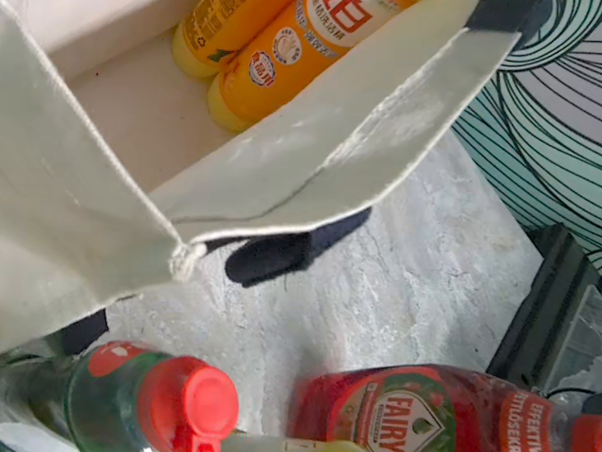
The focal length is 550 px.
1. What is the depth value of the spot at pixel <141, 64>?
~432 mm.
2. How far is the spot at pixel <257, 347> located from the spot at pixel <247, 88>?
~188 mm.
3. Compute the depth of the spot at pixel <93, 36> in camera coordinates.
~363 mm.
4. What's the camera depth reading for the spot at pixel <247, 88>?
~434 mm.
5. i need the depth for the spot at pixel <257, 347>
~448 mm.
6. From where this photo was taken, how far away is the spot at pixel <255, 445>?
~321 mm.
7. camera to the spot at pixel <537, 272> distance pls
~733 mm.
